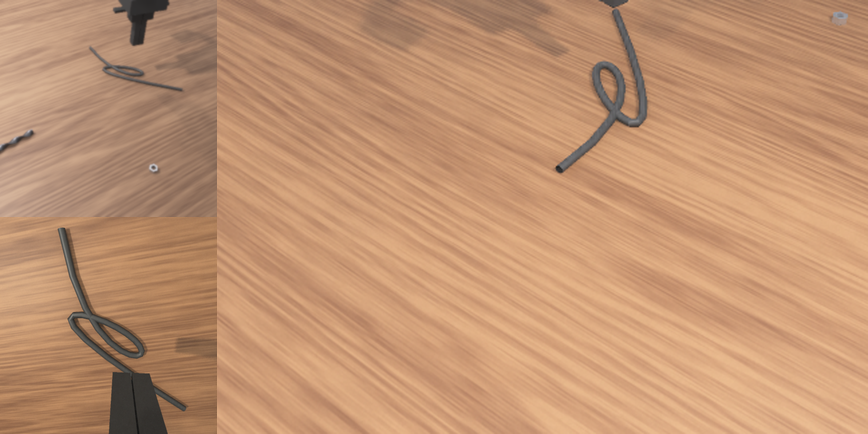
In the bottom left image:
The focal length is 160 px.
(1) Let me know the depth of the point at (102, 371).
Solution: 198 mm
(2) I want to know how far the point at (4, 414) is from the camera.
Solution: 228 mm
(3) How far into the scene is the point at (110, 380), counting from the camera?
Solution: 201 mm
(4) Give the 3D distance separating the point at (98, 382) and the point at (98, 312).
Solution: 88 mm
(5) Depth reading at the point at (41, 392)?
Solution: 213 mm
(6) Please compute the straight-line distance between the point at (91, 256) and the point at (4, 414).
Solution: 238 mm
